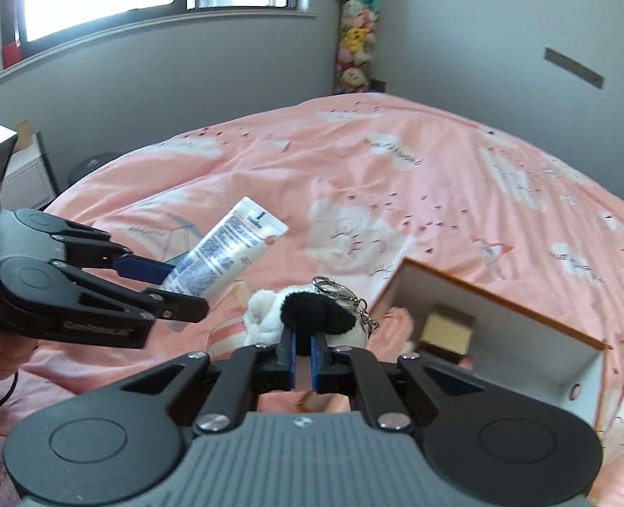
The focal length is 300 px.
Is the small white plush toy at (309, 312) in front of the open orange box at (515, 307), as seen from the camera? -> Yes
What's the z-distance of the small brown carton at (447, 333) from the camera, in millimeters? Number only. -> 335
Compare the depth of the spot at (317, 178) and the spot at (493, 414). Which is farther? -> spot at (317, 178)
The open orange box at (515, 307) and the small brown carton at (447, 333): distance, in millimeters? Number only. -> 89
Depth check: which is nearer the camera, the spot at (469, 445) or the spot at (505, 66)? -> spot at (469, 445)
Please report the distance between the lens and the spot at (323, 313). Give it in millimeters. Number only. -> 133
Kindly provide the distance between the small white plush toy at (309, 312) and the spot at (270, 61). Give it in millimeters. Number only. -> 1892
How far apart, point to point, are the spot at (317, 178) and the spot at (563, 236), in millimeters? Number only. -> 614
